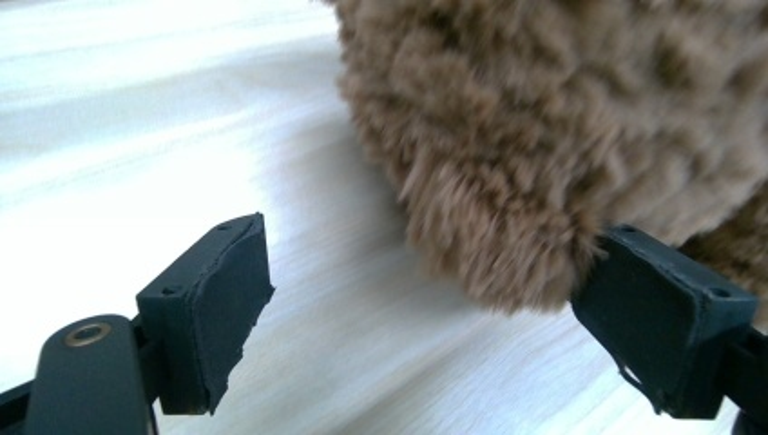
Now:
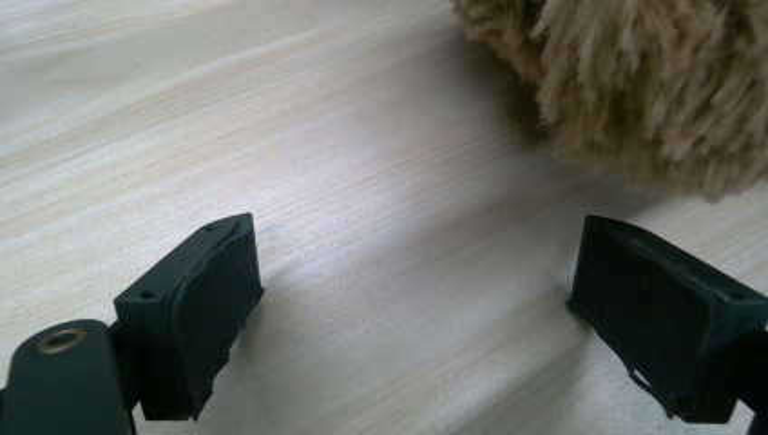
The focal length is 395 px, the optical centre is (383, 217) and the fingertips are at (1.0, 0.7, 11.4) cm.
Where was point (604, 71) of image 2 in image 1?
[436, 236]
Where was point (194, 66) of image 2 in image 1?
[124, 140]
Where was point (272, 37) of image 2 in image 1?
[202, 117]
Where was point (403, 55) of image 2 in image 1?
[316, 145]
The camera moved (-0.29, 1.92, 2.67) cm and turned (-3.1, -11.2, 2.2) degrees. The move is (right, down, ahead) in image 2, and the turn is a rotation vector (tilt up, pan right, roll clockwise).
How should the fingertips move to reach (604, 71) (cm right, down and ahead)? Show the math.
Same point in image 1: (436, 236)
Lens distortion: small
With the camera's turn undone = (436, 236) rotated by (3.1, 11.2, -2.2) degrees = (518, 211)
Parallax in y = 211 - 71 = 140 px
Pixels from centre = 211 - 217 = -6 px
Depth = (focal length * move down - pixels from centre * move ahead) / parallax = (395 * 1.92 - (-6) * 2.67) / 140 = (758.4 - (-16.02)) / 140 = 774.42 / 140 = 5.5 cm
Right of the camera = (x - centre x) * depth / focal length = (604 - 383) * 5.5 / 395 = 3.1 cm
Down from the camera = (y - centre y) * depth / focal length = (71 - 217) * 5.5 / 395 = -2.0 cm
From the fingertips = (right, down, depth) - fingertips = (3.1, -2.0, 5.5) - (1.0, 0.7, 11.4) = (2.1, -2.7, -5.9) cm
Between the fingers? no
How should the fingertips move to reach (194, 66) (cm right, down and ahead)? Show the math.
Same point in image 1: (124, 140)
Lens distortion: small
With the camera's turn undone = (124, 140) rotated by (3.1, 11.2, -2.2) degrees = (218, 134)
Parallax in y = 134 - 66 = 68 px
Pixels from centre = 134 - 217 = -83 px
Depth = (focal length * move down - pixels from centre * move ahead) / parallax = (395 * 1.92 - (-83) * 2.67) / 68 = (758.4 - (-221.61)) / 68 = 980.01 / 68 = 14.4 cm
Right of the camera = (x - centre x) * depth / focal length = (194 - 383) * 14.4 / 395 = -6.9 cm
Down from the camera = (y - centre y) * depth / focal length = (66 - 217) * 14.4 / 395 = -5.5 cm
From the fingertips = (right, down, depth) - fingertips = (-6.9, -5.5, 14.4) - (1.0, 0.7, 11.4) = (-7.9, -6.2, 3.0) cm
Between the fingers? no
